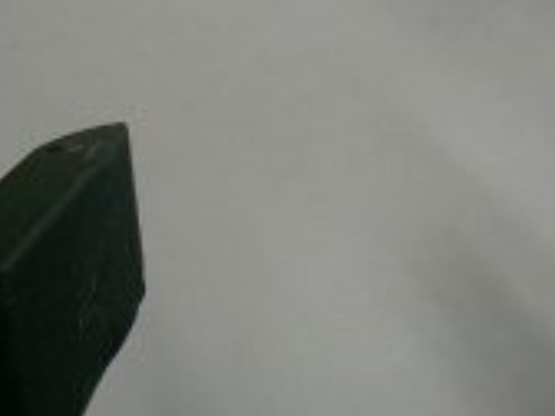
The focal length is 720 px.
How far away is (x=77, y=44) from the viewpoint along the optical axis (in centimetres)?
24.1

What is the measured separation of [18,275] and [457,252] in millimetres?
114

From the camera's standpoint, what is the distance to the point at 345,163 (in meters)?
0.185

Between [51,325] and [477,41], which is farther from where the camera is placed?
[477,41]

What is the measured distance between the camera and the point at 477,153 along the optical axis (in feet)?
0.571

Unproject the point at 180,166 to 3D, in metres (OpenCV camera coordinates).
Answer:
(-0.026, -0.012, 0.203)

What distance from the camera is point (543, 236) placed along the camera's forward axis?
15.9 cm

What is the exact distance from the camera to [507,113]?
177 millimetres

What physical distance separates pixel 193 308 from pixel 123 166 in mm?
89

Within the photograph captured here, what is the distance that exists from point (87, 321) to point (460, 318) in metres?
0.094

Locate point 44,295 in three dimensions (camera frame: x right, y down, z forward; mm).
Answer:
(-24, 9, 77)

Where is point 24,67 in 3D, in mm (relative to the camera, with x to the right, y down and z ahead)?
(-83, -47, 244)

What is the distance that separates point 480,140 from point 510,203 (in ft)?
0.064

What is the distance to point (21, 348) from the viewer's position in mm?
73

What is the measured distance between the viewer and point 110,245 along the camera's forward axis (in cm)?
9.3

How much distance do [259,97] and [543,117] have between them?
7.9 cm

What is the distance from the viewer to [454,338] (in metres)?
0.155

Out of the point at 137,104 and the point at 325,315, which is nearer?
the point at 325,315

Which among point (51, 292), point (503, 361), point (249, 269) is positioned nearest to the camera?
point (51, 292)

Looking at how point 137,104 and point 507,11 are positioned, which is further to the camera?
point 137,104

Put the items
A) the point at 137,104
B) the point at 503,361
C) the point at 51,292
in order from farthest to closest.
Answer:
the point at 137,104 > the point at 503,361 > the point at 51,292

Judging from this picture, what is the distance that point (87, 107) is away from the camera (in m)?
0.226

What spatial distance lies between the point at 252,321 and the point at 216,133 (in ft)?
0.191
